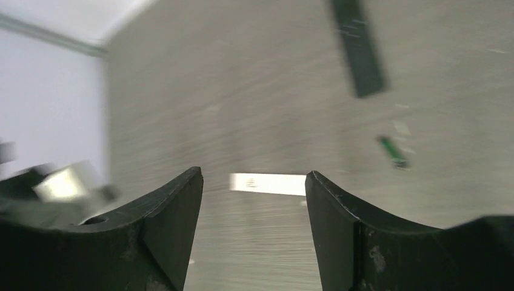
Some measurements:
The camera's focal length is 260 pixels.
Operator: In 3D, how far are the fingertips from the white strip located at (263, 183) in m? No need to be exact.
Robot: 0.26 m
